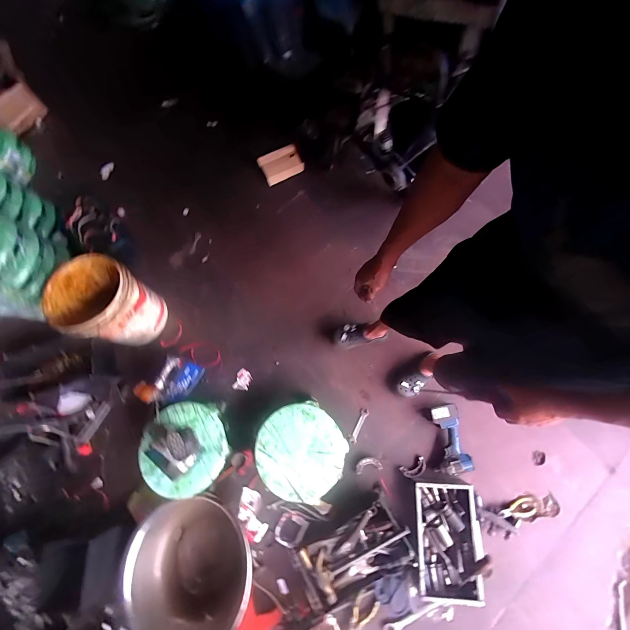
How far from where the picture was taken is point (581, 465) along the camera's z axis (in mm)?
1068

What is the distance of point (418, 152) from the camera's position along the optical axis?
1.027m

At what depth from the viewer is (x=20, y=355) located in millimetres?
1206

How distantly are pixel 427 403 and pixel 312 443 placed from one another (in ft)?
1.661

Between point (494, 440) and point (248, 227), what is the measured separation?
4.931 ft

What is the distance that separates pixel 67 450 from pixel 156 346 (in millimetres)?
536

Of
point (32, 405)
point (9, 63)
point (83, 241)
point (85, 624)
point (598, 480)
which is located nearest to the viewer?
point (85, 624)

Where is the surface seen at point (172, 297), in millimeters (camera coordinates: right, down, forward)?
(-665, -81, 1299)

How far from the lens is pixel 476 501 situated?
1.022 meters

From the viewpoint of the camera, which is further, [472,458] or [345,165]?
[345,165]

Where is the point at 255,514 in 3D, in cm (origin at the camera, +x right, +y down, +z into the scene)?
(-22.8, 76.4, 106.5)

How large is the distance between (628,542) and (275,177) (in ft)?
6.894

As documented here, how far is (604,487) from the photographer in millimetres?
1068

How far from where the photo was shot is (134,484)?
3.844ft

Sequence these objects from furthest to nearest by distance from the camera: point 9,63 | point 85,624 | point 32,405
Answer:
point 9,63, point 32,405, point 85,624

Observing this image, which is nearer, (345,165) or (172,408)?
(172,408)

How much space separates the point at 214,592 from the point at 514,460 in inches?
46.99

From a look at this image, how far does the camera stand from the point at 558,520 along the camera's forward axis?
3.403 feet

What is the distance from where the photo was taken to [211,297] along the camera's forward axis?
140.8cm

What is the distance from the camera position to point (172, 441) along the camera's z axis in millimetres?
825

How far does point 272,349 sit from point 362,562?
849mm

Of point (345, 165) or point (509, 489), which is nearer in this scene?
point (509, 489)

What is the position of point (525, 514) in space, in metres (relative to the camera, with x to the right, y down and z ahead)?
(0.773, 0.732, 1.021)
